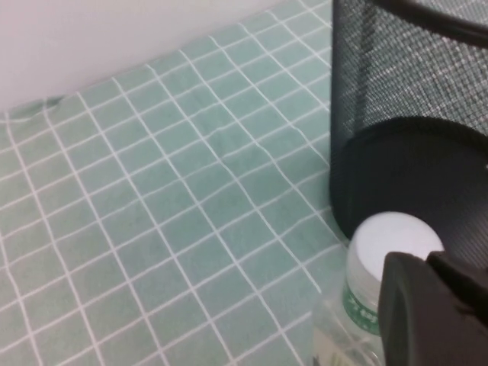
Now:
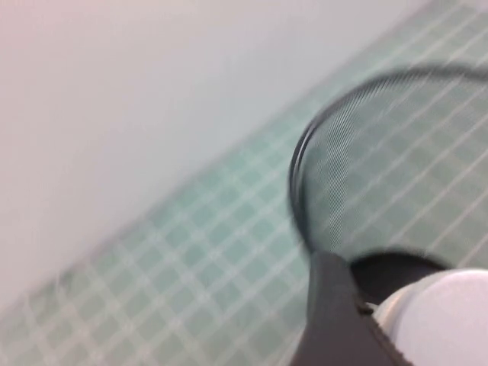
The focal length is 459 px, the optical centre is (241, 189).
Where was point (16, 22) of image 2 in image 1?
out of view
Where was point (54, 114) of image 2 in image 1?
out of view
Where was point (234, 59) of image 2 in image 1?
out of view
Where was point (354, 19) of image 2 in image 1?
out of view
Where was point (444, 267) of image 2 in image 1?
[487, 149]
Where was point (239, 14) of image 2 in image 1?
out of view
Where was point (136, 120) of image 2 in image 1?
out of view
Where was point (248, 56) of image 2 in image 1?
out of view
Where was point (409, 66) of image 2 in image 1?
out of view
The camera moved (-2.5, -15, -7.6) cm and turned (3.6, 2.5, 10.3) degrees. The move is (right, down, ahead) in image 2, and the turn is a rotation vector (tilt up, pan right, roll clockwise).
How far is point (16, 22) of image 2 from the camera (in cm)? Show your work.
Match in image 1: out of view, so can't triangulate
Estimated depth ≈ 43.4 cm
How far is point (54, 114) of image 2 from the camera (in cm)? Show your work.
Match in image 1: out of view, so can't triangulate
Estimated depth ≈ 51.9 cm
